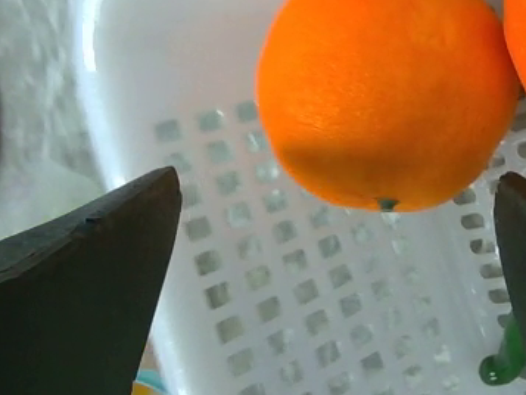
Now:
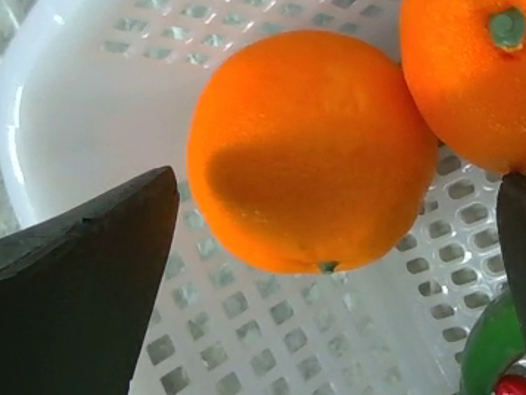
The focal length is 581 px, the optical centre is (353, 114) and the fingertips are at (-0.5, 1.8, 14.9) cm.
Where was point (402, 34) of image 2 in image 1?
out of view
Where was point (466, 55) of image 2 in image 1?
out of view
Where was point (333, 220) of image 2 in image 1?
[402, 155]
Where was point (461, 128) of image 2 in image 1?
out of view
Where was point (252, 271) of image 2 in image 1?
[308, 200]
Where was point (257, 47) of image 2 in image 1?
out of view
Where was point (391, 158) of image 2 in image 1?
[469, 101]
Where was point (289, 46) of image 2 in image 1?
out of view
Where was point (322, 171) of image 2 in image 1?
[395, 107]
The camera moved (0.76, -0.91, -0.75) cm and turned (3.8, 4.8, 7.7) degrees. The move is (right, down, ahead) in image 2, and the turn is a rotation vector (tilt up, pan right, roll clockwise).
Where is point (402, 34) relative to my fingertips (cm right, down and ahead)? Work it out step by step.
Same point in image 1: out of view, so can't triangulate
Estimated depth ≈ 14.9 cm
Right of the camera = (x - centre x) * depth / focal length = (402 - 353) * 14.9 / 581 = 1.3 cm
Down from the camera = (y - centre y) * depth / focal length = (34 - 114) * 14.9 / 581 = -2.1 cm
Offset = (right, down, depth) - fingertips = (1.3, -2.1, 14.9) - (-0.5, 1.8, 14.9) = (1.8, -3.9, 0.0) cm
Between the fingers? no
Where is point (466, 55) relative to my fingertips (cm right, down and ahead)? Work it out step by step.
Same point in image 1: out of view, so can't triangulate
Estimated depth ≈ 13.2 cm
Right of the camera = (x - centre x) * depth / focal length = (466 - 353) * 13.2 / 581 = 2.6 cm
Down from the camera = (y - centre y) * depth / focal length = (55 - 114) * 13.2 / 581 = -1.3 cm
Offset = (right, down, depth) - fingertips = (2.6, -1.3, 13.2) - (-0.5, 1.8, 14.9) = (3.1, -3.1, -1.7) cm
Between the fingers? no
